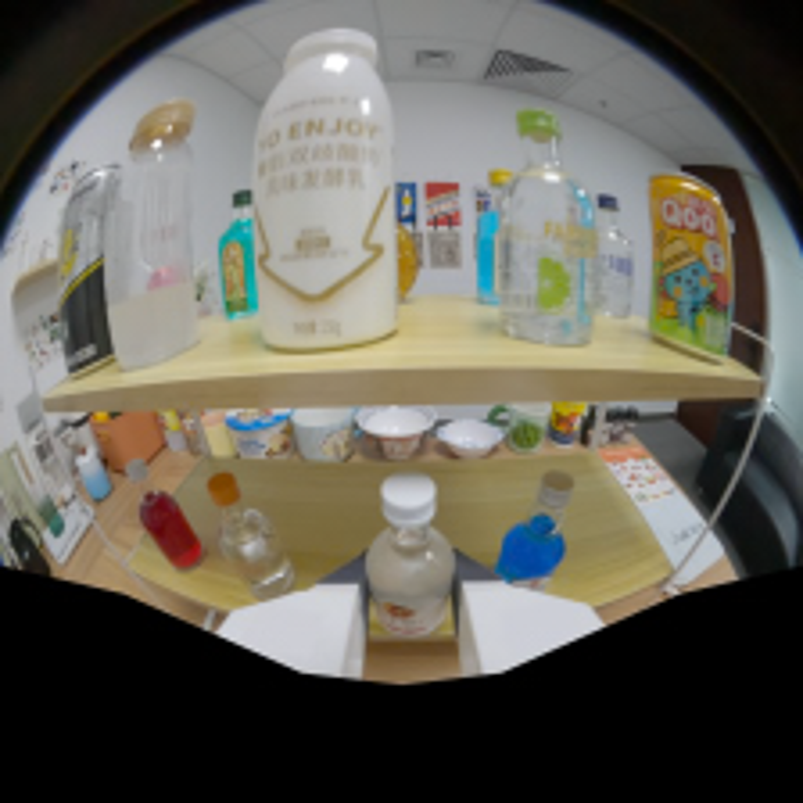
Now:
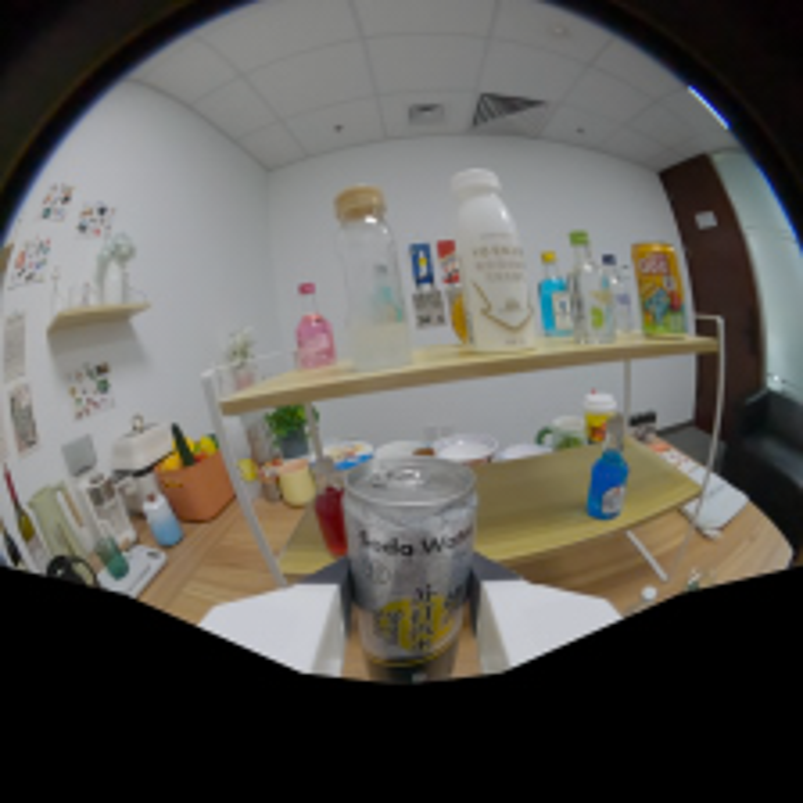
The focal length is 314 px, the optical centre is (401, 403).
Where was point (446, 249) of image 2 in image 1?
[435, 190]
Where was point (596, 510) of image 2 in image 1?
hidden
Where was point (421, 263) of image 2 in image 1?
[405, 202]
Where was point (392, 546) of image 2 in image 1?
moved
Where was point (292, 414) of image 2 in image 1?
hidden
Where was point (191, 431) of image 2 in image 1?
hidden
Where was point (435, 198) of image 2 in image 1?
[432, 139]
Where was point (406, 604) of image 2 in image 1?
moved
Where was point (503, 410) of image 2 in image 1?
hidden
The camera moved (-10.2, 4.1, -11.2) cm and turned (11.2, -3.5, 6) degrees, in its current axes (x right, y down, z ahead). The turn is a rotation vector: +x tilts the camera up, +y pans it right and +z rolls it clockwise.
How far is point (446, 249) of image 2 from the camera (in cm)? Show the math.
Same point in image 1: (435, 190)
Lens distortion: too large to triangulate
Estimated depth ~ 181.8 cm
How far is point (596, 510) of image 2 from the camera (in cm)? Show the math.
Same point in image 1: hidden, so can't triangulate
Estimated depth ~ 24.7 cm
